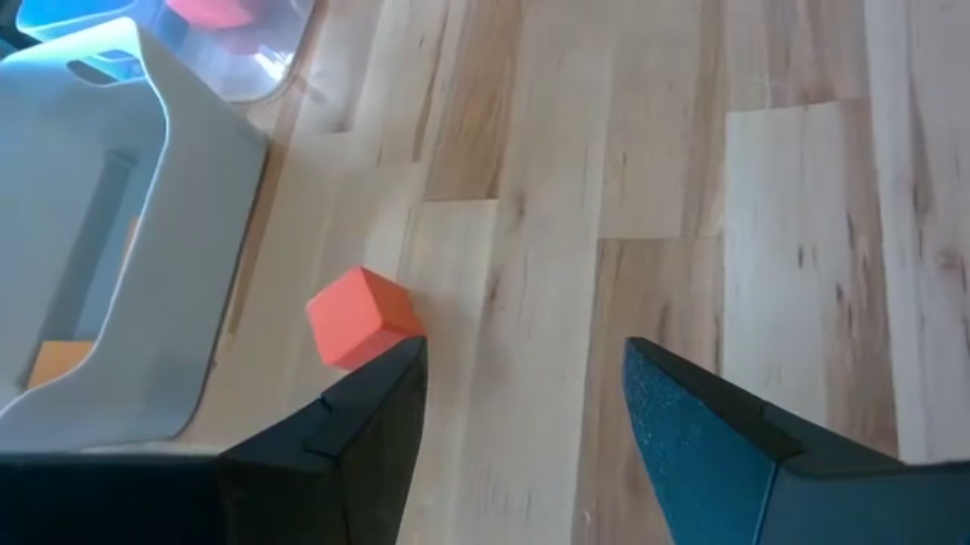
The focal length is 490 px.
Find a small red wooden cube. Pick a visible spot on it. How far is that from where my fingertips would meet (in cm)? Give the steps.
Where the fingertips would meet: at (533, 362), depth ~ 11.0 cm
Small red wooden cube: at (361, 317), depth ~ 18.4 cm
Ahead = object depth - fingertip depth = 18.4 - 11.0 = 7.4 cm
Right of the fingertips ~ -5.8 cm
Down from the fingertips ~ -0.4 cm
Total distance = sqrt(ahead**2 + right**2 + down**2) = sqrt(7.4**2 + (-5.8)**2 + (-0.4)**2) = 9.4 cm
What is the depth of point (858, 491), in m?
0.05
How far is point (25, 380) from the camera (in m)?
0.28
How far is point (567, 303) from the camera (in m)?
0.19
